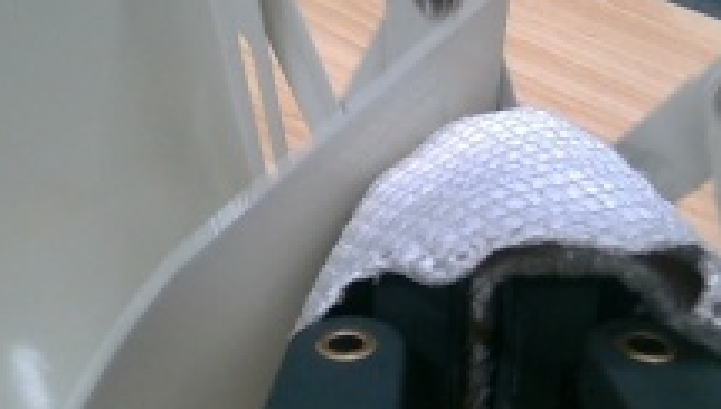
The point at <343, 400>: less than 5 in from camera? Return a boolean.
true
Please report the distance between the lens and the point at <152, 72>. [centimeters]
Roughly 17.2 cm from the viewpoint.
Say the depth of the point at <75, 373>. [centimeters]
I'd say 21.8 cm.
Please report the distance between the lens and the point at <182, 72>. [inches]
Maybe 6.9 in.
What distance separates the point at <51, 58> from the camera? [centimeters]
The point at <51, 58> sits about 15.9 cm away.
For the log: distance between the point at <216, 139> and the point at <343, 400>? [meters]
Straight line: 0.136 m.
